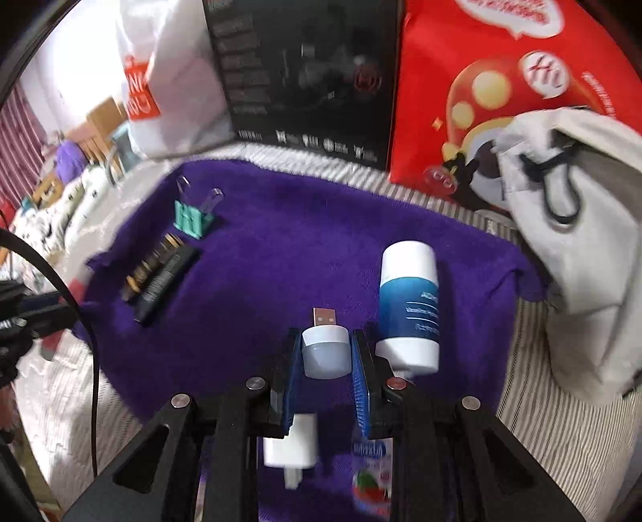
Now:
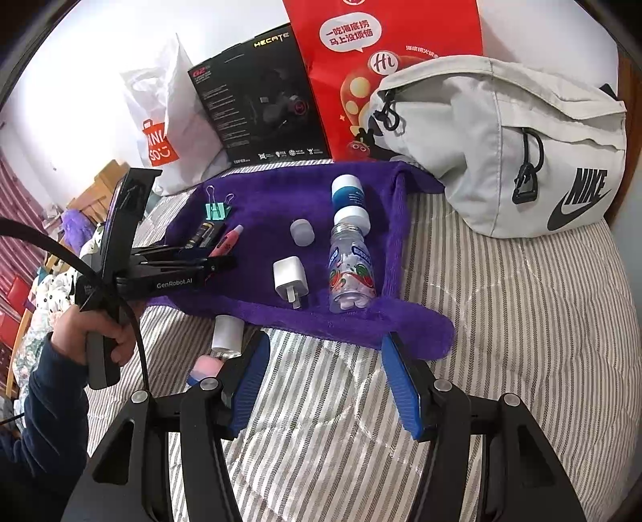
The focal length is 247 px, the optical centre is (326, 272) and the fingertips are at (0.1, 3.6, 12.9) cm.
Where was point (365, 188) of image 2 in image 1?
[440, 273]
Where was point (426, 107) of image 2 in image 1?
[607, 201]
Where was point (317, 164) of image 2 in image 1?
[370, 191]
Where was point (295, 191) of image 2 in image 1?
[323, 222]
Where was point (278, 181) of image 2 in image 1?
[299, 195]
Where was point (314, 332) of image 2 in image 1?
out of view
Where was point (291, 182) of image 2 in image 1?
[320, 206]
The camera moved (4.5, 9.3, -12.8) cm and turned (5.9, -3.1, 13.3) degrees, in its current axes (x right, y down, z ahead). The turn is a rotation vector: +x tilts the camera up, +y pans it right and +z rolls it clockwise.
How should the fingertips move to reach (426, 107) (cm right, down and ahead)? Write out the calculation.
In image 1: (607, 201)
Lens distortion: too large to triangulate
Estimated depth ~ 18.2 cm
Right of the camera ~ 9.5 cm
Down from the camera ~ -15.7 cm
Offset = (right, down, depth) - fingertips = (9.5, -15.7, 18.2) - (0.1, 3.6, 12.9) = (9.4, -19.3, 5.3) cm
Between the fingers? no
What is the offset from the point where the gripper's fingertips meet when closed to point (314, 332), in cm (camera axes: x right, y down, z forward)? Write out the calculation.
In image 1: out of view, so can't triangulate
Estimated depth ~ 18.5 cm
Right of the camera = (x - centre x) * depth / focal length = (314 - 326) * 18.5 / 247 = -0.9 cm
Down from the camera = (y - centre y) * depth / focal length = (332 - 272) * 18.5 / 247 = 4.5 cm
Offset = (right, down, depth) - fingertips = (-0.9, 4.5, 18.5) - (0.1, 3.6, 12.9) = (-1.0, 0.9, 5.6) cm
Between the fingers? no
